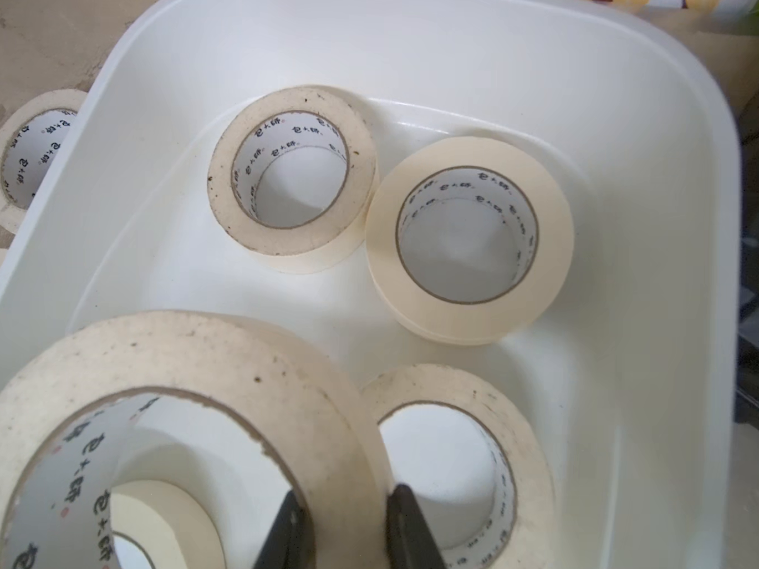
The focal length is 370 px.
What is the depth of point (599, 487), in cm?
18.1
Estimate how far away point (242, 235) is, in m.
0.238
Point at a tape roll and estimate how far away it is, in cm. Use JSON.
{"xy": [468, 219], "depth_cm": 25.5}
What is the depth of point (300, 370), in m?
0.083
